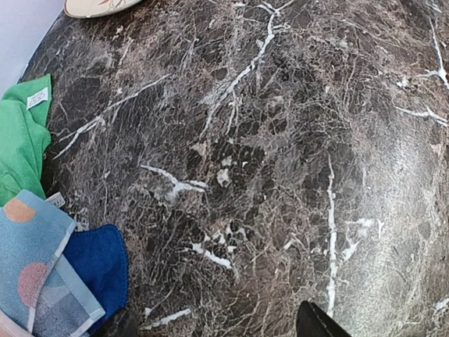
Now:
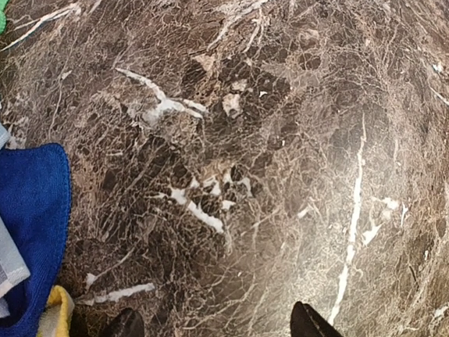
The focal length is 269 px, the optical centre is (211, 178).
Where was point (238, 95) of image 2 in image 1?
[227, 169]
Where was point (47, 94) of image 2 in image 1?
[96, 190]
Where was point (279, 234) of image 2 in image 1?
[272, 264]
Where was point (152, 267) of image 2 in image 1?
[187, 298]
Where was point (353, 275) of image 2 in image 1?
[339, 285]
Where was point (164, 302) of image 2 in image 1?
[198, 320]
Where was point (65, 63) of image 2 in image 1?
[104, 166]
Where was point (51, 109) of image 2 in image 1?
[102, 201]
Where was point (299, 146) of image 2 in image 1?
[277, 197]
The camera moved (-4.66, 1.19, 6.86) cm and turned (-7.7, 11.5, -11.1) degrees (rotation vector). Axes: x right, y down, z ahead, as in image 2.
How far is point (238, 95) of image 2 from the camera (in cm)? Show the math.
In image 1: (227, 169)
Lens distortion: small
Corrected for the turn = (227, 169) rotated by (7.7, -11.5, 11.1) degrees = (178, 130)
Disparity in x = 178 - 238 = -60 px
Pixels from centre = 178 - 211 = -33 px
Depth = (focal length × move right - pixels from centre × move ahead) / disparity = (269 × (-4.66) - (-33) × 6.86) / (-60) = (-1253.54 - (-226.38)) / (-60) = -1027.16 / (-60) = 17.1 cm
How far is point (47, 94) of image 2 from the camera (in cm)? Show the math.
In image 1: (96, 190)
Lens distortion: too large to triangulate
Depth by eye ≈ 16.3 cm
